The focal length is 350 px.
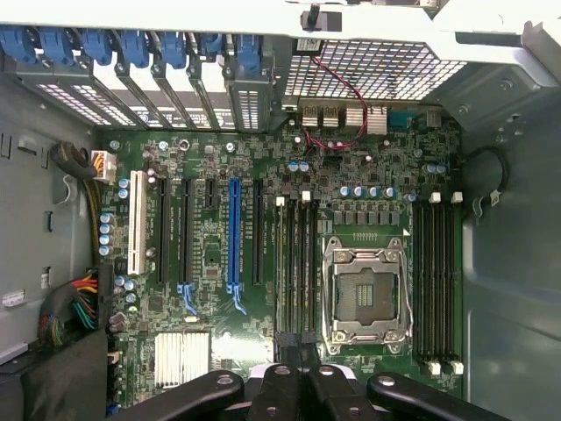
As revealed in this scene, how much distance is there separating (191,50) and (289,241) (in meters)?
0.172

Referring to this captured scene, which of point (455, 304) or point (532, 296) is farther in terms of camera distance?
point (455, 304)

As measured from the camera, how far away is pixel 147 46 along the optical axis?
19.2cm

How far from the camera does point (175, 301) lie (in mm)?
300

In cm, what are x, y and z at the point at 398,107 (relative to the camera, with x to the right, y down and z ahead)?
(10.2, -9.2, 29.4)

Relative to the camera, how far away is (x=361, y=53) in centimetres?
20.6

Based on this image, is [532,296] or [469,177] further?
[469,177]

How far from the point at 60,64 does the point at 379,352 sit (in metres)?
0.321

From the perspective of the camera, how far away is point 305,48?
178mm

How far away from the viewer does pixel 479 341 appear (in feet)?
0.961

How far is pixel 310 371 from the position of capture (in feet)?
0.340

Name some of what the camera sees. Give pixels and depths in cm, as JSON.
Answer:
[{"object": "CPU socket", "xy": [368, 294], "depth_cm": 30.8}]

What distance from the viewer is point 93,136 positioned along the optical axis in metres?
0.297

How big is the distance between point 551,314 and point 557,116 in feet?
0.416

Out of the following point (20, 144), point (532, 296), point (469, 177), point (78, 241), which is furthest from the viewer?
point (469, 177)

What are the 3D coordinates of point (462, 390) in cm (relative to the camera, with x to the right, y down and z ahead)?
(16.7, 16.1, 31.3)

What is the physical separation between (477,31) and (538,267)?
16.1cm

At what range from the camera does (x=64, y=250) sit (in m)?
0.258
